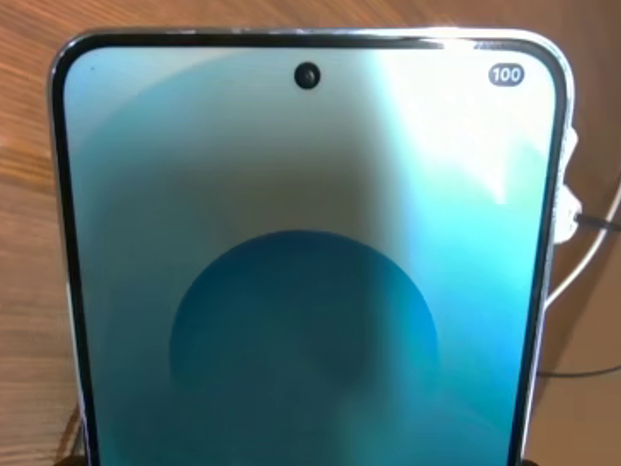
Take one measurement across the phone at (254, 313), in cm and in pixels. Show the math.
True size ≈ 7.0 cm
Edge pixels: (72, 313), (541, 313)
Size in the image = 541 - 72 = 469 px
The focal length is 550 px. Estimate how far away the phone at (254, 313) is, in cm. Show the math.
Distance from the camera = focal length · true size / size in the image = 550 · 7.0 / 469 = 8.2 cm
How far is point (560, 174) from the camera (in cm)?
7.6
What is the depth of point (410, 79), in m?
0.07
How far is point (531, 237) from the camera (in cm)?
7.8
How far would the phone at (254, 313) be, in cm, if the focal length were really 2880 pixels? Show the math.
Distance from the camera = focal length · true size / size in the image = 2880 · 7.0 / 469 = 43.0 cm
